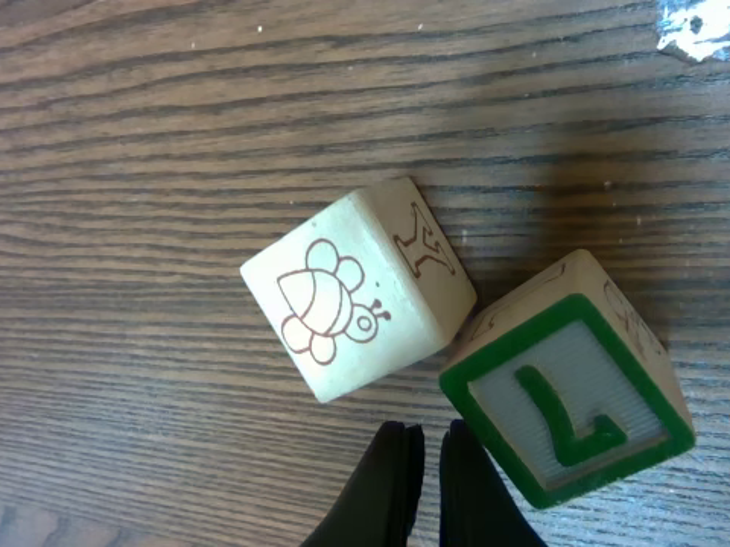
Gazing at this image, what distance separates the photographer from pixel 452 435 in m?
0.085

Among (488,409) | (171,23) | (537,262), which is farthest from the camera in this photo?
(171,23)

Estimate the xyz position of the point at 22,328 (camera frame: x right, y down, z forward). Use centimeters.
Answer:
(-11.4, 1.9, 17.7)

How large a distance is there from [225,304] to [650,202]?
0.106m

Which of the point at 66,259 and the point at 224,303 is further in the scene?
the point at 66,259

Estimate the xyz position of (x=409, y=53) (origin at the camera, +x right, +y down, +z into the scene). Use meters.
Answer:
(0.009, -0.045, 0.101)

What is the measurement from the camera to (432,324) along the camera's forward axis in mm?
82

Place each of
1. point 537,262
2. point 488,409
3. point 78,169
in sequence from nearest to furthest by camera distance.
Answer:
point 488,409, point 537,262, point 78,169

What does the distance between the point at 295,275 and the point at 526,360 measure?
42 mm

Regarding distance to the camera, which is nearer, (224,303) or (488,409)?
(488,409)

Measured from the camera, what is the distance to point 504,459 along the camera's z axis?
0.266 feet

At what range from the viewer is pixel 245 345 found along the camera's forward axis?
0.139 m

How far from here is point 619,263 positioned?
9.4 centimetres

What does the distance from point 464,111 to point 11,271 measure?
0.156 metres

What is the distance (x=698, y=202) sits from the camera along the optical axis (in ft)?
0.279

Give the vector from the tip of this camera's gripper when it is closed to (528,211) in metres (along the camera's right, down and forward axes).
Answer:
(0.025, -0.047, 0.004)

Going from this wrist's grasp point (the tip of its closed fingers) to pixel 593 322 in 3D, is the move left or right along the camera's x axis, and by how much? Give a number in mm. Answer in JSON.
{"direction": "right", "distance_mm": 25}

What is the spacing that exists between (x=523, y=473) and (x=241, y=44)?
0.354 ft

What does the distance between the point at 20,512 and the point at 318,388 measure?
0.613 ft

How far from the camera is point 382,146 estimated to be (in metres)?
0.108

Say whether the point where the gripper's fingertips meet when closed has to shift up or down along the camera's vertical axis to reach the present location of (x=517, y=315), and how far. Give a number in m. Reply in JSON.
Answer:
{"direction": "up", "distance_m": 0.027}

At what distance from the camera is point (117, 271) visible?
5.95 inches

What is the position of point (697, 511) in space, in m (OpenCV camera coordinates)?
(0.072, 0.051, 0.099)

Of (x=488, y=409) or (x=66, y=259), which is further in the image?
(x=66, y=259)

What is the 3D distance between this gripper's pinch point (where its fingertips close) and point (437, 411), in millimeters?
26

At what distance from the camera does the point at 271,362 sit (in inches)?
5.36
